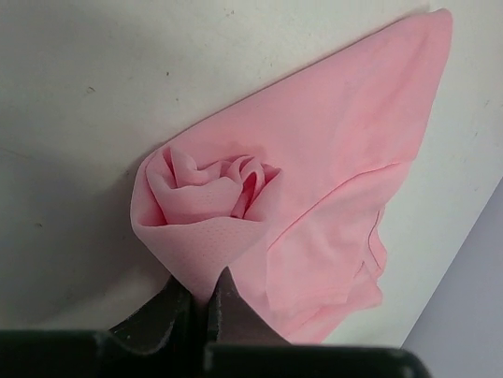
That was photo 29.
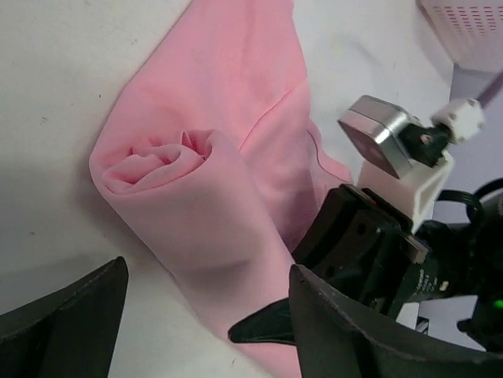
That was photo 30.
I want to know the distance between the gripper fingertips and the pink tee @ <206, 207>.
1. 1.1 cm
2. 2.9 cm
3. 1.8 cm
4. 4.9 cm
2. 2.9 cm

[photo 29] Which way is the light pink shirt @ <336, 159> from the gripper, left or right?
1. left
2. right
2. right

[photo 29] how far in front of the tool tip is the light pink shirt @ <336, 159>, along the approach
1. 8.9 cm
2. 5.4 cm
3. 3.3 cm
1. 8.9 cm

